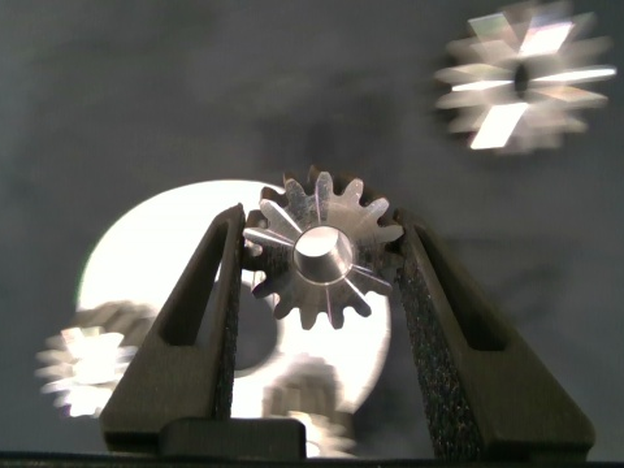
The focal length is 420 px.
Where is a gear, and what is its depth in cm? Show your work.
Position in the image: (315, 234)
Endpoints: (303, 326), (333, 182)
Size in the image = √((333 − 303)² + (326 − 182)²) = 147 px
Physical size ≈ 4.0 cm
Distance from the camera = focal length × physical size / size in the image = 420 × 4.0 / 147 = 11.4 cm
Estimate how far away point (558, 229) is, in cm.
19.6
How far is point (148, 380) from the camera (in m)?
0.07
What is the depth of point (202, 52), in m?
0.18
